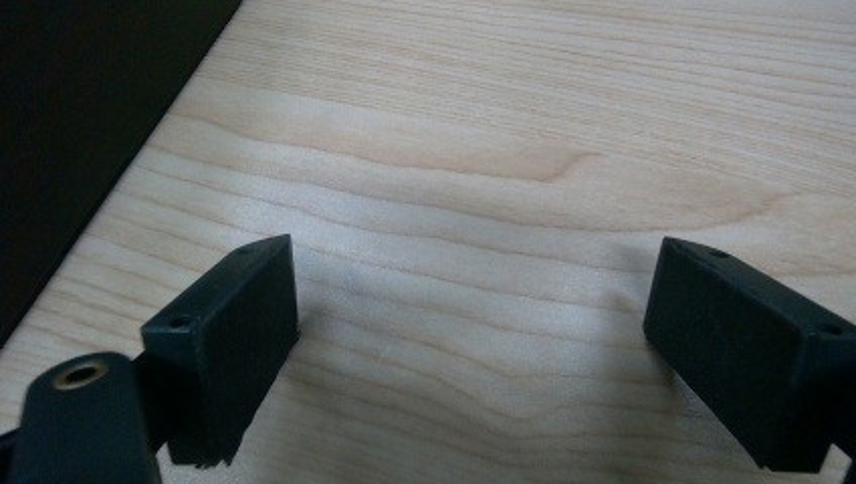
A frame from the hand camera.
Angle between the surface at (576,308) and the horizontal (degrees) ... 0
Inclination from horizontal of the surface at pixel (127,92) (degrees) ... 88
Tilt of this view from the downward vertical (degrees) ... 27
